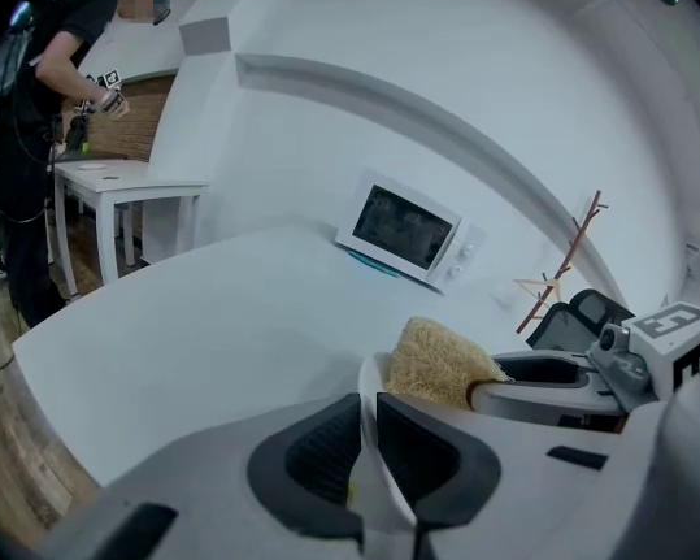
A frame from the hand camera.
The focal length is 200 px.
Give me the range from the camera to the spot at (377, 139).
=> 35.1 in.
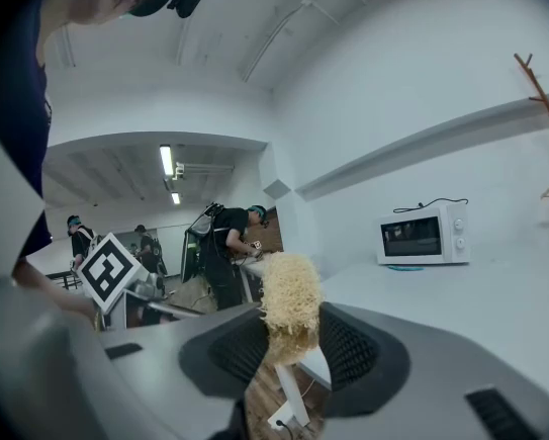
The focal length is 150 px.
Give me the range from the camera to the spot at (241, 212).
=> 55.6 in.
